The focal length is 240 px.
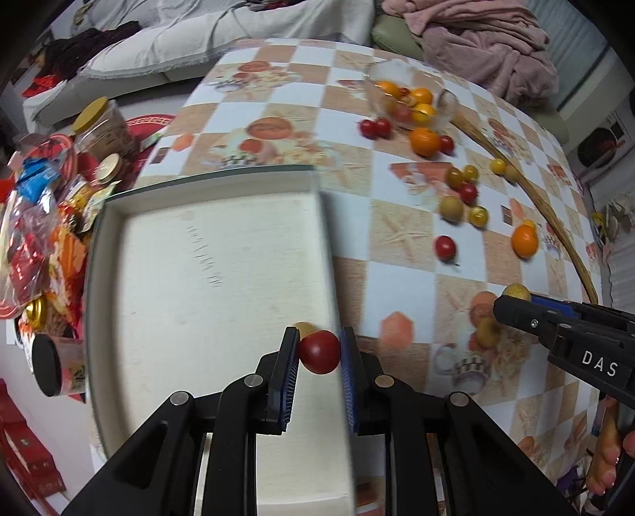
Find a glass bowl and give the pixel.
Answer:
(444, 106)

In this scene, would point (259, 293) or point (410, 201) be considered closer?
point (259, 293)

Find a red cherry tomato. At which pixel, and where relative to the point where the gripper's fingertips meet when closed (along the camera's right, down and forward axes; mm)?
(320, 351), offset (1, 3, -20)

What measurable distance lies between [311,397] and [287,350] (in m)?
0.099

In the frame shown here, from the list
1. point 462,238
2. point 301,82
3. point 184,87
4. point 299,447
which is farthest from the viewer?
point 184,87

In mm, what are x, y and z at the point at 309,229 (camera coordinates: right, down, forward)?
(-9, -35, 205)

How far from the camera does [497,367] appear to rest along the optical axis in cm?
18.7

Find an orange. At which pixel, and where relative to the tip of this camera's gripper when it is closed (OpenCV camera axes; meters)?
[524, 239], offset (0.232, -0.070, 0.073)

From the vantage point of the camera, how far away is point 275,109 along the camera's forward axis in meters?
0.248

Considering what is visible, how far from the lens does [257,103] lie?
9.83 inches

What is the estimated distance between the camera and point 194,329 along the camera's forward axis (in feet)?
0.565

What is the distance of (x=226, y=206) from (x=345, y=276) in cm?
12.2

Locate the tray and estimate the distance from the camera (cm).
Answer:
[206,254], 19.0 cm

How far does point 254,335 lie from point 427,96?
34.5cm

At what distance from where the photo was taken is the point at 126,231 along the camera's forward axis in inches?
7.43

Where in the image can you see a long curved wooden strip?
[555, 222]

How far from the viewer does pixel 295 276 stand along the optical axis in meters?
0.193

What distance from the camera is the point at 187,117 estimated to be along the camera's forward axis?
9.40 inches

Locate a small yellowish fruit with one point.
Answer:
(304,328)

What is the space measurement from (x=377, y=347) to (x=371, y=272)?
0.205ft

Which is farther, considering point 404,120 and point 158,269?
point 404,120

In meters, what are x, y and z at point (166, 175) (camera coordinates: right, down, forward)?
(-0.165, -0.103, 0.212)

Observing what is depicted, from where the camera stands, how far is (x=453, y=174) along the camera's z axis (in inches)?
8.73
